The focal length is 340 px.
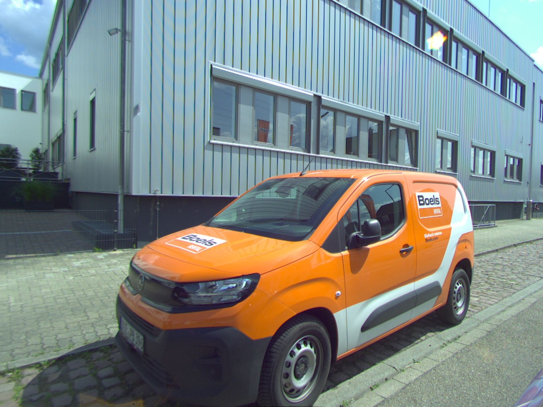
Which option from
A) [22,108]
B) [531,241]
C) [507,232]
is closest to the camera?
[531,241]

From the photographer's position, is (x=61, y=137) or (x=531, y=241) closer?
(x=531, y=241)

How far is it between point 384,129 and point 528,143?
55.0ft

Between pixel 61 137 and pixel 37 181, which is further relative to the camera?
pixel 61 137

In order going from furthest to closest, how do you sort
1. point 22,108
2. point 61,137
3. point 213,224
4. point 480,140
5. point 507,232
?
point 22,108, point 480,140, point 61,137, point 507,232, point 213,224

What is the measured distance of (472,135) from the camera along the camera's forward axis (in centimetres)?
1710

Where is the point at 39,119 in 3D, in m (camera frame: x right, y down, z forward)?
(-19.23, -6.68, 28.75)

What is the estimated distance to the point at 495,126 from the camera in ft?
62.0

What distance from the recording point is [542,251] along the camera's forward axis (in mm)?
9893

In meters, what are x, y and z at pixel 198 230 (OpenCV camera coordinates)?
(-0.65, 0.24, 3.07)

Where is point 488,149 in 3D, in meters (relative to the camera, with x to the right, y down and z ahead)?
(12.39, -2.98, 18.64)

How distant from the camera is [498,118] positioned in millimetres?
19093

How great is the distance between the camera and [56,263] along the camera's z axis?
19.7ft

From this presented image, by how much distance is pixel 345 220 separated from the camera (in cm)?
286

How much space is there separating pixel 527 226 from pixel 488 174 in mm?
3373

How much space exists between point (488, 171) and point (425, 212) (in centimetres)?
1879

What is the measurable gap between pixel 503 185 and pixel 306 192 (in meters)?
20.6

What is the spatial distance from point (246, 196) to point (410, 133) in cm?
1260

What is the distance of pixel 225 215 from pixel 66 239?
6.45 m

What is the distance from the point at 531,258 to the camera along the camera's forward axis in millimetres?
8702

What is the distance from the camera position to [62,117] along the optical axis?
16.2m

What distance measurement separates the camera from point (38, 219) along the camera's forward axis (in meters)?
11.8

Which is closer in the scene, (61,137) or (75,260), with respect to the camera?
(75,260)
